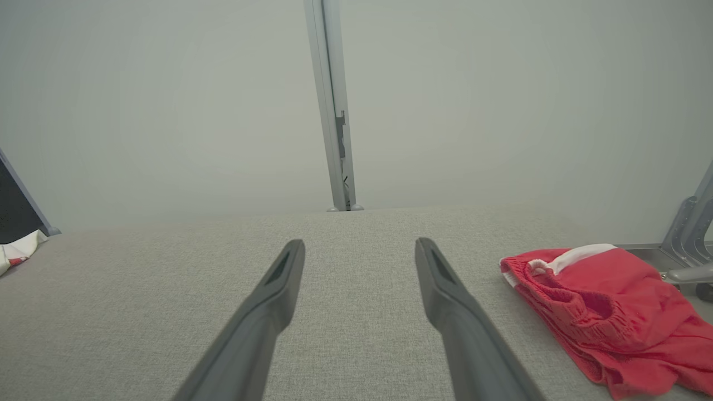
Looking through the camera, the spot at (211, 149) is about 0.750 m away.
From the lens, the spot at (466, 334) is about 0.068 m away.
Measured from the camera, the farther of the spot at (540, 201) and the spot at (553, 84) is the spot at (540, 201).
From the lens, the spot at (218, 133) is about 0.727 m away.
